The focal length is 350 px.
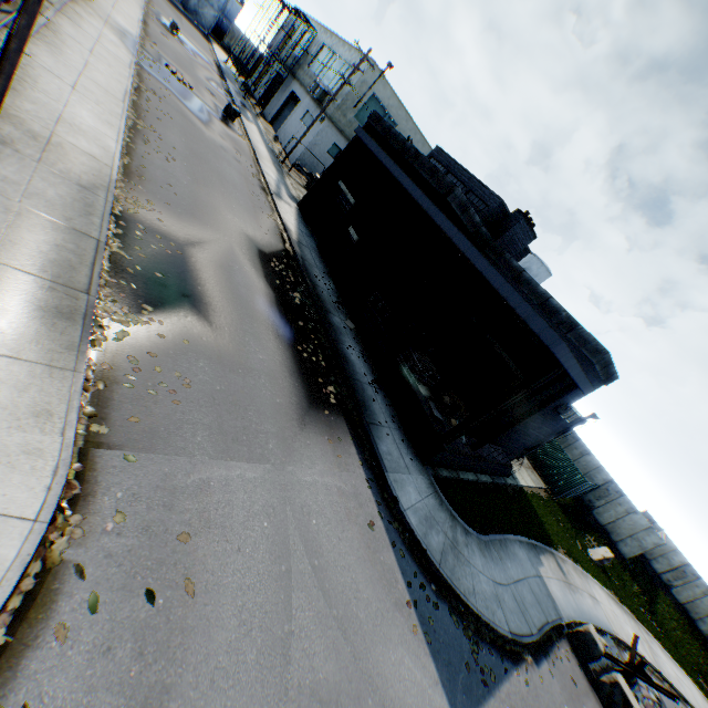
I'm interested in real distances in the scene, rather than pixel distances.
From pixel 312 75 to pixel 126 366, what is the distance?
1481 inches

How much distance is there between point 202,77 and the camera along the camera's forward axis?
2814cm

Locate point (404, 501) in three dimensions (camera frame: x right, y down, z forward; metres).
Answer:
(1.44, 4.21, 10.09)

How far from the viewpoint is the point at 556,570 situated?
51.8ft

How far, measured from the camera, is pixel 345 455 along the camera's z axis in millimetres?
9773

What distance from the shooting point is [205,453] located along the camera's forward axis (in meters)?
6.53

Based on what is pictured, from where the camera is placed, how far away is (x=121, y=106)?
1290 cm

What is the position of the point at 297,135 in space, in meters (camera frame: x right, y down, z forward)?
(-5.13, -19.67, 31.88)

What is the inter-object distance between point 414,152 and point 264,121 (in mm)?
26595

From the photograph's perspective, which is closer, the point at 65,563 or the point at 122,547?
the point at 65,563

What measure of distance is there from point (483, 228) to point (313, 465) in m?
14.2

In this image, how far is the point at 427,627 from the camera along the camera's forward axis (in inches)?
311

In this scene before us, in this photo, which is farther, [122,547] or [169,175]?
[169,175]

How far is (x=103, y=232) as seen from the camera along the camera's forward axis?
26.1ft

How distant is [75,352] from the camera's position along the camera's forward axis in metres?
5.70

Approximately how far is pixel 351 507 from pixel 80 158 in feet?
36.6

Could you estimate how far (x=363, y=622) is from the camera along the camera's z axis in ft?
22.1

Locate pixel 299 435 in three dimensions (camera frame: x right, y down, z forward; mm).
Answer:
(-1368, 2031, 8844)

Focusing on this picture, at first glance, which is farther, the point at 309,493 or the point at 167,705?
the point at 309,493

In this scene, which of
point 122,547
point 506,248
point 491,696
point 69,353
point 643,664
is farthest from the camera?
point 506,248

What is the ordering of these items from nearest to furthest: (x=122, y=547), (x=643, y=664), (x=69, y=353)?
1. (x=122, y=547)
2. (x=69, y=353)
3. (x=643, y=664)

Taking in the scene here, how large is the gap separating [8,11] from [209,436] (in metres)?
15.5

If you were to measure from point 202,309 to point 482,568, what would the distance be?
1128 cm
